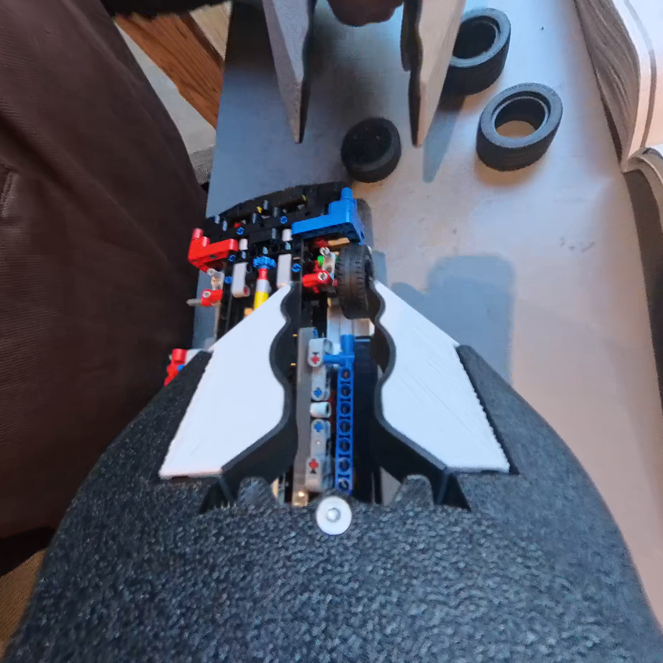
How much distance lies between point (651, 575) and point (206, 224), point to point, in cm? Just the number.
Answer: 31.3
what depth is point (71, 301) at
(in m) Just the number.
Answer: 0.194
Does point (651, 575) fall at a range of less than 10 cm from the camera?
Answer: no
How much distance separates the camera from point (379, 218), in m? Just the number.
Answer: 0.219
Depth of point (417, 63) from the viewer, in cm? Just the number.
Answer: 13.3
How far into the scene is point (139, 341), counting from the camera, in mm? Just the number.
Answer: 239
